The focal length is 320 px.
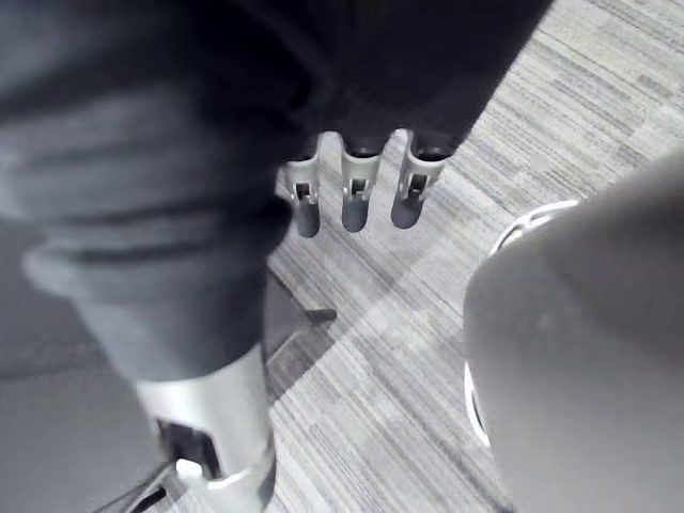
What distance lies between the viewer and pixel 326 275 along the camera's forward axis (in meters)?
0.671

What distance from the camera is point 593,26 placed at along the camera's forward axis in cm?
53.5

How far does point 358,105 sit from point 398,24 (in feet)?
0.063

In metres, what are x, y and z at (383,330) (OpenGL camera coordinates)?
(0.095, -0.118, -0.615)

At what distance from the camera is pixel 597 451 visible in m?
0.137

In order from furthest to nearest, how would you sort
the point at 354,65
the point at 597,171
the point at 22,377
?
the point at 597,171 → the point at 22,377 → the point at 354,65

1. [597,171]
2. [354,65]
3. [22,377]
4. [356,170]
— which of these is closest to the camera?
[354,65]

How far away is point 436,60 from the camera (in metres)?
0.067

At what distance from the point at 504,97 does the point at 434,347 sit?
1.523 feet

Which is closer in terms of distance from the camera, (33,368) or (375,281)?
(33,368)

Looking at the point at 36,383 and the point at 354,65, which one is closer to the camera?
the point at 354,65

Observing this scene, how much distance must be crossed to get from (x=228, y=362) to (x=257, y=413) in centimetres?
2.1

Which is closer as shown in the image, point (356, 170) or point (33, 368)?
point (356, 170)

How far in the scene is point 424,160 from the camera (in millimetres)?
127

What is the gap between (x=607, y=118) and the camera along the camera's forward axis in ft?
1.690

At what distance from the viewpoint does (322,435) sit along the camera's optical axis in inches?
25.37

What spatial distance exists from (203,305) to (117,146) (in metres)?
0.029

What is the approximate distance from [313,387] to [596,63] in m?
0.767

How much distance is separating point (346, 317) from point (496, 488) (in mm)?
373

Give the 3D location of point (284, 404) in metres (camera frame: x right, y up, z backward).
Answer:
(-0.102, -0.286, -0.682)

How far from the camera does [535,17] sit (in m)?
0.062

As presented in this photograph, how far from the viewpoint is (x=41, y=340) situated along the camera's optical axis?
17.2 centimetres

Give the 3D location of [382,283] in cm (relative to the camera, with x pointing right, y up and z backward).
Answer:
(9.4, -2.8, -62.3)
